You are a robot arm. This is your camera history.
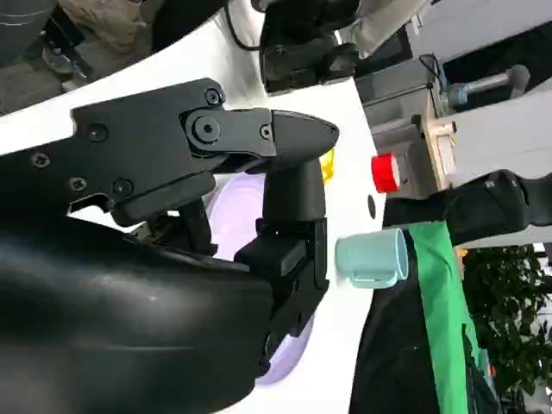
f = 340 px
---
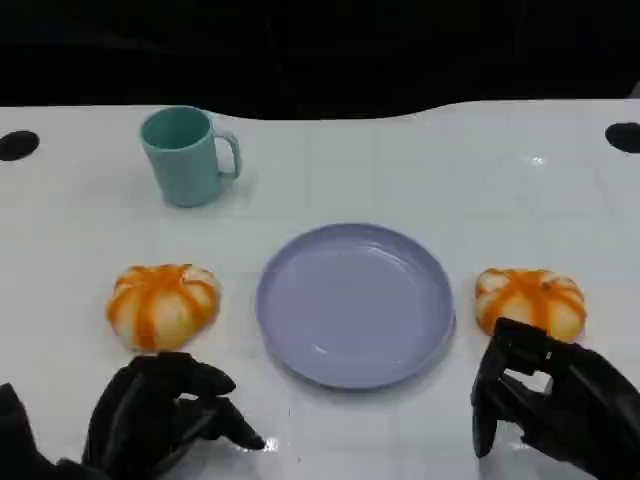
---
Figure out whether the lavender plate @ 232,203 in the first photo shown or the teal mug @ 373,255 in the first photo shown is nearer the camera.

The lavender plate

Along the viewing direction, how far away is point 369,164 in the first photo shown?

Approximately 76.3 centimetres

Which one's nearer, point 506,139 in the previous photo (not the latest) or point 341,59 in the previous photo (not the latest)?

Point 341,59 in the previous photo (not the latest)

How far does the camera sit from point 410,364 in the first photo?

Approximately 84.4 centimetres

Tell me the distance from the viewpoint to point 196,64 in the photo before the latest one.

Approximately 30.3 centimetres

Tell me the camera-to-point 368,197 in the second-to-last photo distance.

Approximately 71.9 centimetres

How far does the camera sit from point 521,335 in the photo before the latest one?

Approximately 326.6 centimetres

